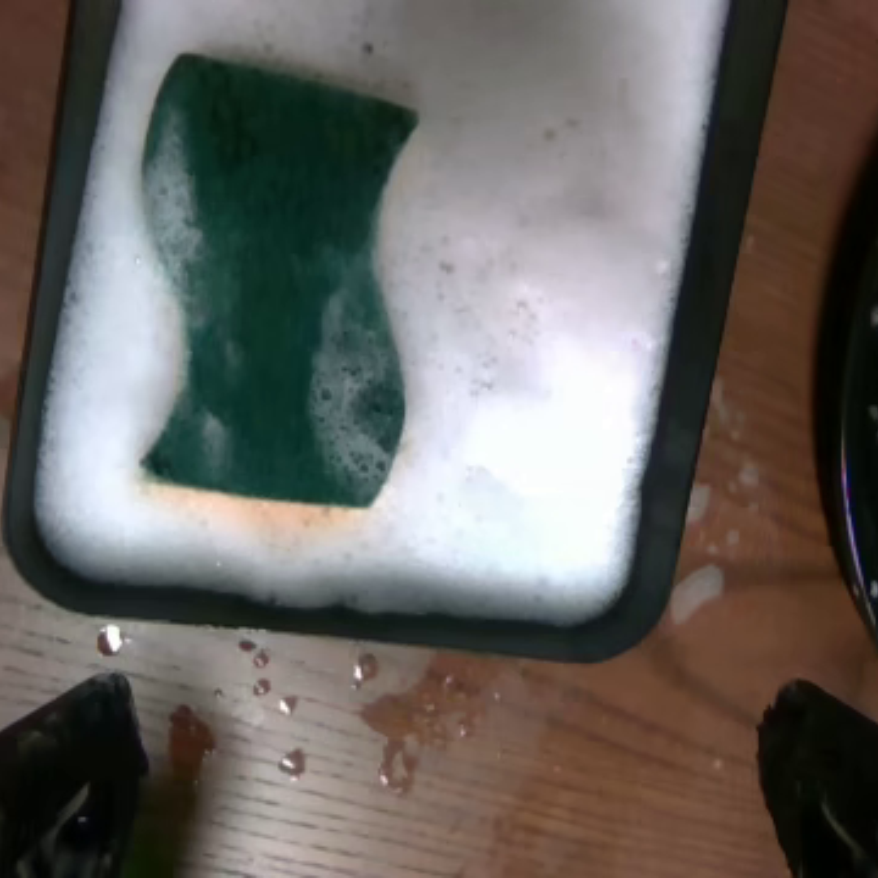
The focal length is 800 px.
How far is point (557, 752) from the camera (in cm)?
28.7
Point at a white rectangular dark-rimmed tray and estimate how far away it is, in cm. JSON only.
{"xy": [618, 320], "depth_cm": 25.1}
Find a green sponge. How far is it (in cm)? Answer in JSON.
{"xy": [279, 293], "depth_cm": 22.6}
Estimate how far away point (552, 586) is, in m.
0.26
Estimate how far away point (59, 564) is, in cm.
23.6
